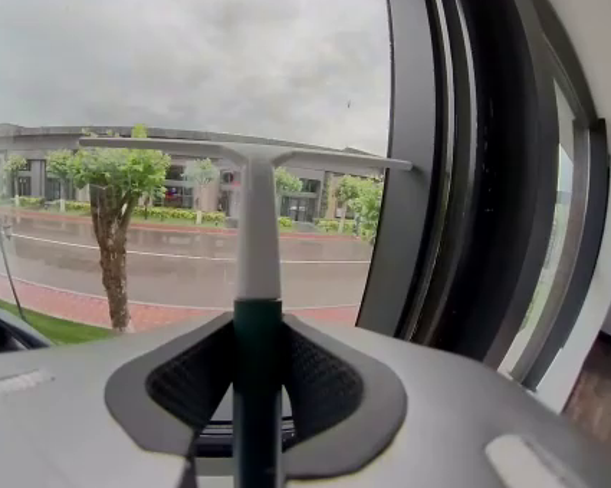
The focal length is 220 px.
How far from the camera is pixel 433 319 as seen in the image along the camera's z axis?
0.160 m

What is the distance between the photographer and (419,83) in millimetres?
144

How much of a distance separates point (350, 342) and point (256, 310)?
0.140ft

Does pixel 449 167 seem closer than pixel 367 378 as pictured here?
No

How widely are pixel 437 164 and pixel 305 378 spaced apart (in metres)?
0.159

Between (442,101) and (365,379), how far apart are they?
0.178 meters

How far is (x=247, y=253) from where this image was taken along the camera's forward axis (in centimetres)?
10.3

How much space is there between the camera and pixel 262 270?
0.103 m

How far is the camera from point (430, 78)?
0.133m

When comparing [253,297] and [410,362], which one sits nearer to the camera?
[410,362]

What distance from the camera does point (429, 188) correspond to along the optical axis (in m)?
0.155

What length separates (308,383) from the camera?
3.36 inches

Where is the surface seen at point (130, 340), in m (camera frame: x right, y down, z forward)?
(-0.059, 0.037, 0.060)

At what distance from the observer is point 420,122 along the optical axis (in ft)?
0.498

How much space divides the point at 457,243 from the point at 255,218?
0.136 meters

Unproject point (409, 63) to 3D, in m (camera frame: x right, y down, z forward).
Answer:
(0.098, -0.150, 0.147)

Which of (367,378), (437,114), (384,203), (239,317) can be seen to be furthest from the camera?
(384,203)

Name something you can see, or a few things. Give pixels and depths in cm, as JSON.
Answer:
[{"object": "squeegee", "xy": [258, 249], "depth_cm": 10.5}]
